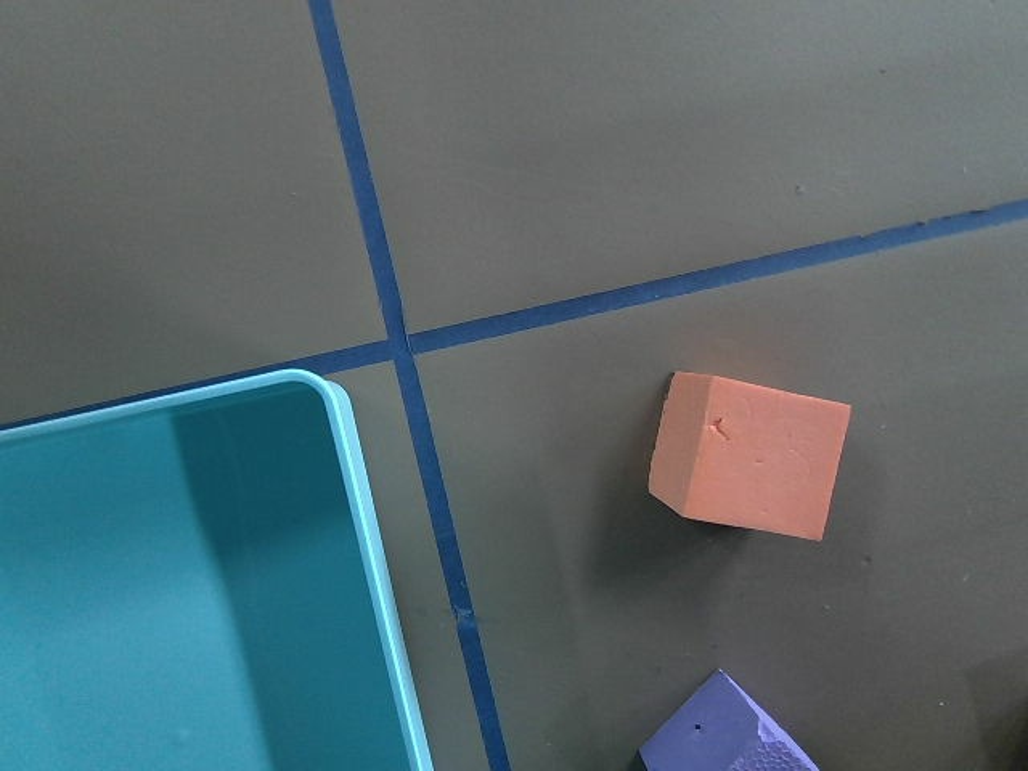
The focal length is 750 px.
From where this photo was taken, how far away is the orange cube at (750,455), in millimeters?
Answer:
I'd estimate 312 millimeters.
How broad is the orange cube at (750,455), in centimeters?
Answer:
8.2 centimeters or so.
